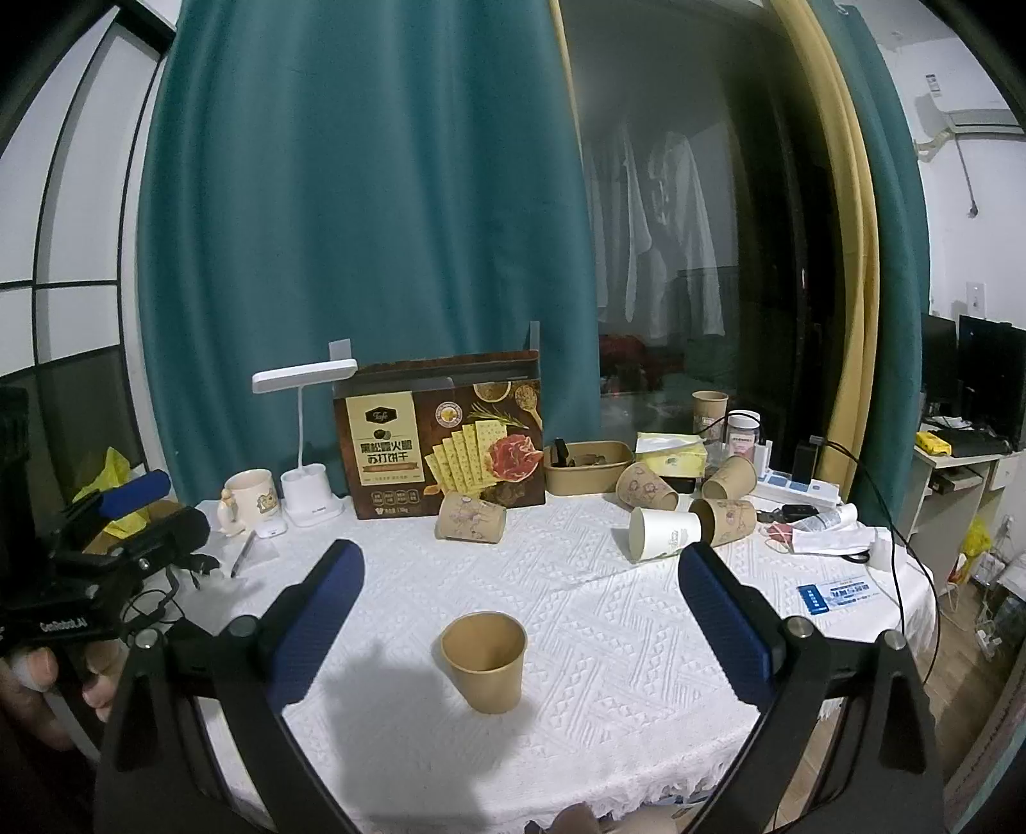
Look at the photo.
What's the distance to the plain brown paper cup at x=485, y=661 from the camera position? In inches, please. The camera is 12.7 inches from the plain brown paper cup at x=485, y=661.
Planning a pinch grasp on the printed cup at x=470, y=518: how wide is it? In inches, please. Just about 2.6 inches.
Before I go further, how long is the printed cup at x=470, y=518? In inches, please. About 3.8 inches.
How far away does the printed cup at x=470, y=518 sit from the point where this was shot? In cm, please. Looks like 54.8 centimetres.
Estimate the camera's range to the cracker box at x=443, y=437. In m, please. Its depth is about 0.614 metres.
